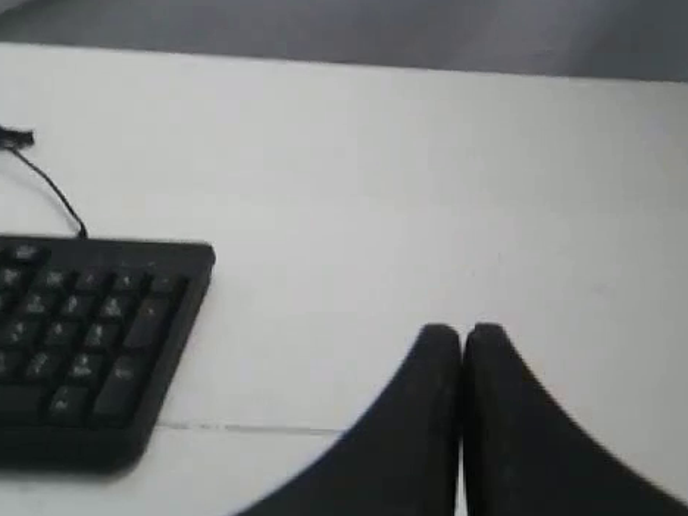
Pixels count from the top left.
**What's the spacing between the jaw tips and the keyboard located at [87, 318], in metres? A rough figure will do.**
Approximately 0.32 m.

